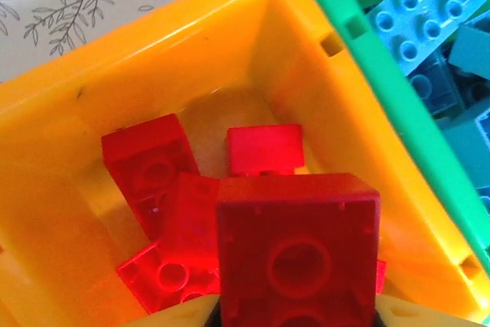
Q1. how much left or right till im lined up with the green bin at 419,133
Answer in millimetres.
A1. Best guess: 42 mm right.

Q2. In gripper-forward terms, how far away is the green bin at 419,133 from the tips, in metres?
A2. That'd be 0.04 m.

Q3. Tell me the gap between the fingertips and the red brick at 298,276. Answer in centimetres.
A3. The gap is 3 cm.

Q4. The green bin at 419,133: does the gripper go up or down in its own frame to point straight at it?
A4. It's up.

